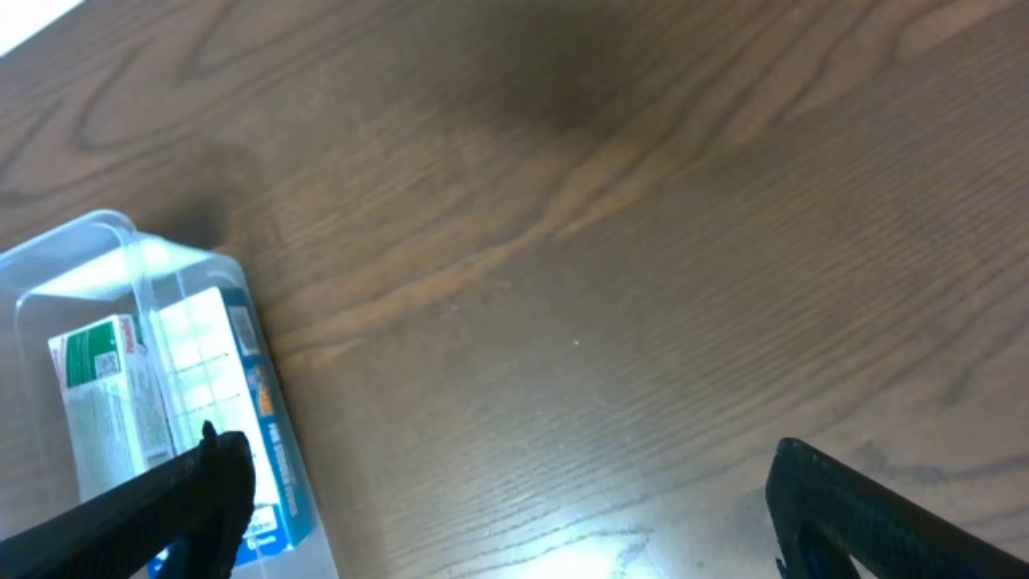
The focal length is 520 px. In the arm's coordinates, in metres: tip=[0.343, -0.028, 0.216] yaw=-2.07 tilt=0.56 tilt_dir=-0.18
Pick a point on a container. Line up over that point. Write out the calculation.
Container: pixel (98, 271)
Going straight down, the gripper lands at: (584, 382)
Error right in the picture ≈ -0.298 m
Error up in the picture ≈ 0.068 m
Picture right, in the arm's axes = (cos(yaw), sin(yaw)) = (cos(-2.07), sin(-2.07)) = (-0.479, -0.878)
Picture up, in the arm's axes = (-sin(yaw), cos(yaw)) = (0.878, -0.479)
Move = error right * picture right + error up * picture up = -0.298 * (-0.479, -0.878) + 0.068 * (0.878, -0.479) = (0.202, 0.229) m
Goal = tip + move = (0.343, -0.028) + (0.202, 0.229) = (0.545, 0.201) m
Distance to move = sqrt(0.202^2 + 0.229^2) = 0.305 m
Lined up before moving (within 0.02 m)? 0.305 >= 0.02, so no
